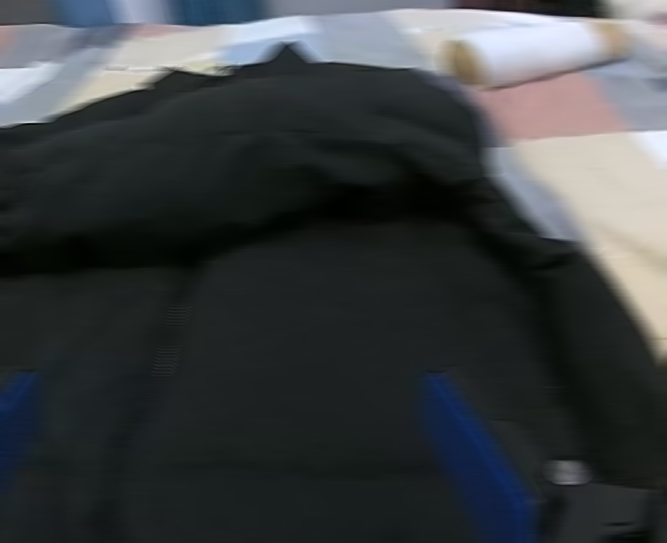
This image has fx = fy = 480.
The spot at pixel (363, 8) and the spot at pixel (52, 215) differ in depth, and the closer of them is the spot at pixel (52, 215).
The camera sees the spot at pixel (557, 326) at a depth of 9.5 inches.
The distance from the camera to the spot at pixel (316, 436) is 7.5 inches.
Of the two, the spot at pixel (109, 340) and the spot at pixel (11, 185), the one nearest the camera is the spot at pixel (109, 340).
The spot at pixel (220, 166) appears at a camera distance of 11.4 inches.
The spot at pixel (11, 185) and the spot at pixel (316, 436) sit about 12.7 inches from each other.
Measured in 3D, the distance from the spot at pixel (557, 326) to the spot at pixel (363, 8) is 92.3 inches.
